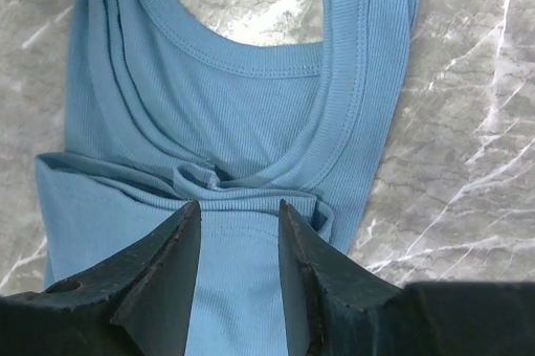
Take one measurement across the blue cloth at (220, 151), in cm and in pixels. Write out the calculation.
Real size ~ 19.1 cm
Opposite edges: (65, 127), (373, 176)
Apparent size = sqrt((373 - 65)**2 + (176 - 127)**2) = 312 px
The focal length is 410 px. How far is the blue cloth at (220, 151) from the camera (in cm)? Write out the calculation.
Depth = focal length * real size / apparent size = 410 * 19.1 / 312 = 25.1 cm
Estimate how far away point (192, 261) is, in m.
0.134
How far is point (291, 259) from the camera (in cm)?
10.0
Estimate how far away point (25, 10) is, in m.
0.264
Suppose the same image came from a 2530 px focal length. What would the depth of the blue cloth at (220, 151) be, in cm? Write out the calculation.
Depth = focal length * real size / apparent size = 2530 * 19.1 / 312 = 154.9 cm
